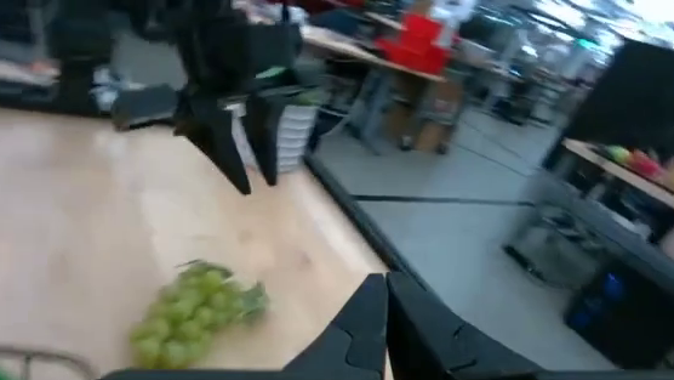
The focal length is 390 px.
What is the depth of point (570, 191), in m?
3.057
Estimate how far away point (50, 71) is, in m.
0.657
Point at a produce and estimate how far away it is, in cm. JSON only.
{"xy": [204, 302], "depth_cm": 35.8}
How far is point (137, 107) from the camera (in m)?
0.260
